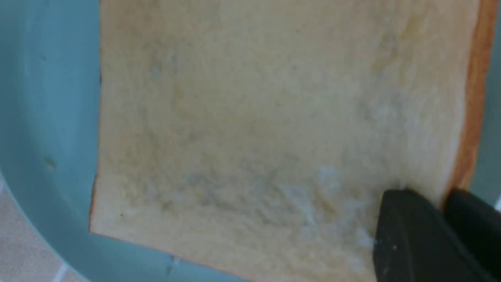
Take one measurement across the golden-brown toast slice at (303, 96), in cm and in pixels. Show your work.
Real size ≈ 9.1 cm
Edge pixels: (102, 91), (464, 100)
Size in the image = √((464 - 102)² + (100 - 91)²) = 362 px
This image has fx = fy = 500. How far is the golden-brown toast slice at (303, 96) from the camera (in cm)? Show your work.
Distance from the camera = focal length · real size / size in the image = 500 · 9.1 / 362 = 12.6 cm
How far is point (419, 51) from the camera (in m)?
0.10
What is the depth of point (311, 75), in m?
0.11
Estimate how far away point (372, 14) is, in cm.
10.5
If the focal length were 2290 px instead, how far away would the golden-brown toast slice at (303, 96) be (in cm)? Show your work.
Distance from the camera = focal length · real size / size in the image = 2290 · 9.1 / 362 = 57.6 cm
